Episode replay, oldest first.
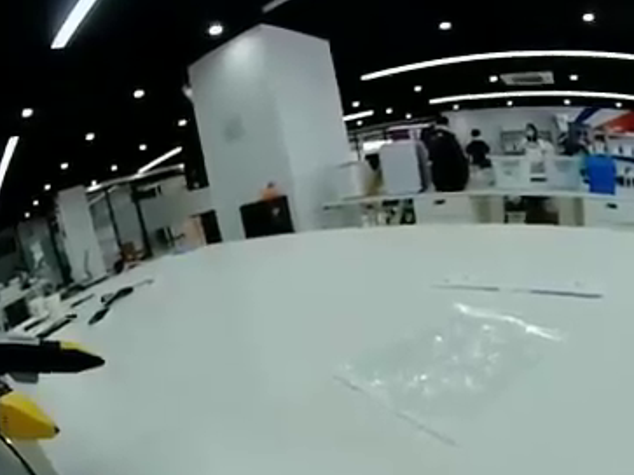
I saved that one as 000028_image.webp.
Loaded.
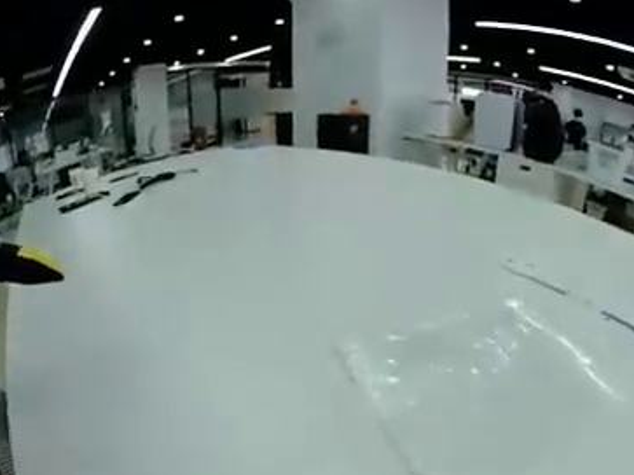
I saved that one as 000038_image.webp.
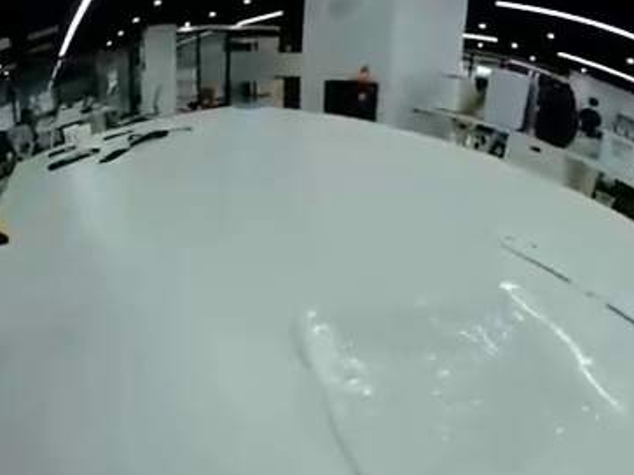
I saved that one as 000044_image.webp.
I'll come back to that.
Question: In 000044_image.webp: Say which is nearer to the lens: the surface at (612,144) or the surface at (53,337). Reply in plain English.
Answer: The surface at (53,337) is closest.

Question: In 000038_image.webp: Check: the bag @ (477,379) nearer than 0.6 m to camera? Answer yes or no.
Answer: yes

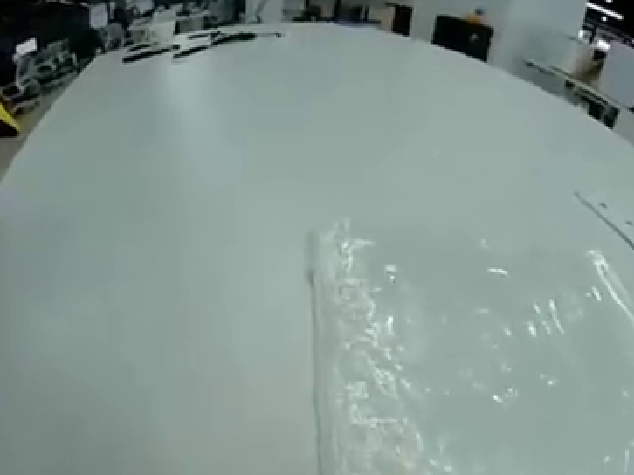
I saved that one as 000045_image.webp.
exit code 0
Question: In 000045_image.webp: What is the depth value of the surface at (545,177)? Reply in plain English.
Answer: That's 0.34 m.

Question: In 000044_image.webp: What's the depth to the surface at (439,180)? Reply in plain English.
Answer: 0.64 m or so.

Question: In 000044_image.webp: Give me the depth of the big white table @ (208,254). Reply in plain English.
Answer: Depth: 0.36 m.

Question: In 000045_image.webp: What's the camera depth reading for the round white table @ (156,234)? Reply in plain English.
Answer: Roughly 0.22 m.

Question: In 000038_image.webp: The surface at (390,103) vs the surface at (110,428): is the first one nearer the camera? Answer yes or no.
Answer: no

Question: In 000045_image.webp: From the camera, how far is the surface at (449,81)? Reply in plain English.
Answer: Roughly 0.64 m.

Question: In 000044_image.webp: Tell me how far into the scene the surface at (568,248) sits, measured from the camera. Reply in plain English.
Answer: Looks like 0.44 m.

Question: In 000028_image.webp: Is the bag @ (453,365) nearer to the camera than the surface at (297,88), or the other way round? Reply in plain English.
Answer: The bag @ (453,365) is nearer.

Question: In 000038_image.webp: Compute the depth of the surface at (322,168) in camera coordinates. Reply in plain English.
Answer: The camera is 1.12 m from the surface at (322,168).

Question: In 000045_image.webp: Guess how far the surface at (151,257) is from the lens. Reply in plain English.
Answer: That's 0.21 m.

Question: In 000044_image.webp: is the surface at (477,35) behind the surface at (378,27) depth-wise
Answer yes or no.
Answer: yes

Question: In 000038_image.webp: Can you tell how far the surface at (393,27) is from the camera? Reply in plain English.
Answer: The depth is 2.59 m.

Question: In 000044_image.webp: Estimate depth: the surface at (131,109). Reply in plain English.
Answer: It's about 5.44 m away.

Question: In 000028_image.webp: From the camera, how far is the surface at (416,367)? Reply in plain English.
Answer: About 0.36 m.

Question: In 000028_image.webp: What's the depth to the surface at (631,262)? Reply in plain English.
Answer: 0.55 m or so.

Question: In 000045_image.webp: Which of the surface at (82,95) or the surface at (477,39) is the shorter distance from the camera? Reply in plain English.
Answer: The surface at (82,95) is closer.

